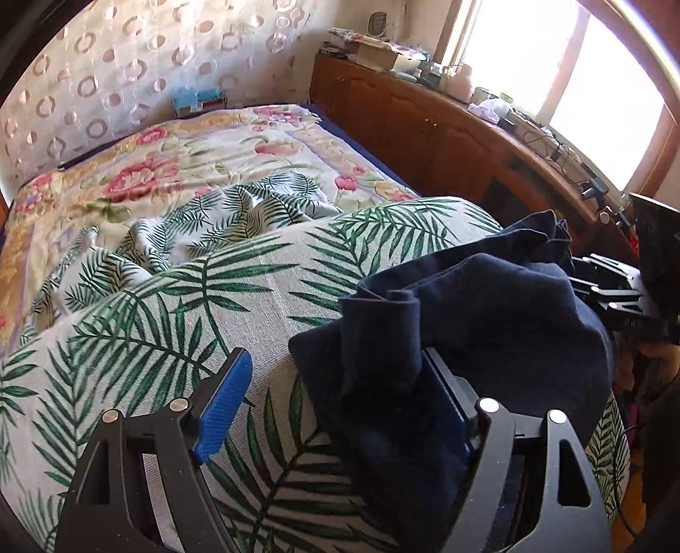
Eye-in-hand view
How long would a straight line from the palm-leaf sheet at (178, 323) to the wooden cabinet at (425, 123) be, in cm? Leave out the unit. 132.5
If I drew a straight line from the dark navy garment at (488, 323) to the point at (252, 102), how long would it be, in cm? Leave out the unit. 184.6
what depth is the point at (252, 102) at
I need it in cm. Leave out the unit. 135.4
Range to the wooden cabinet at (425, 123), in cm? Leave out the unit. 103.7
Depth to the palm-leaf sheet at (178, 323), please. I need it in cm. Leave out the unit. 12.0
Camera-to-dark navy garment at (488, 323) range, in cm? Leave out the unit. 12.0
